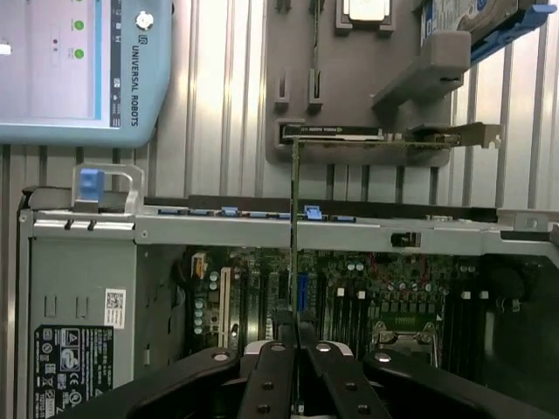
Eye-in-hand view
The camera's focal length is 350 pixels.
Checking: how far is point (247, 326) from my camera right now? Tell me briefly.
I'd say 0.368 m.
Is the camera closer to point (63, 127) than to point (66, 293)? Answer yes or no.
No.
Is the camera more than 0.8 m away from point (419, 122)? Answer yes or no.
No.
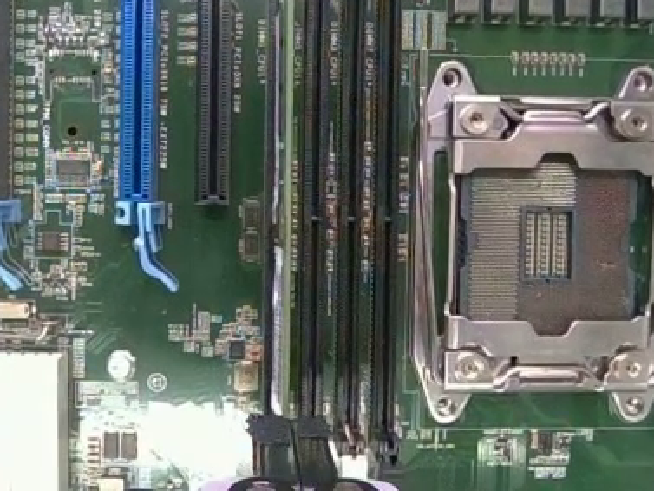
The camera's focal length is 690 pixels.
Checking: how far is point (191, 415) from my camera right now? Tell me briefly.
I'd say 0.193 m.
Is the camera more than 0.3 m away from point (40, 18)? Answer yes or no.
No.
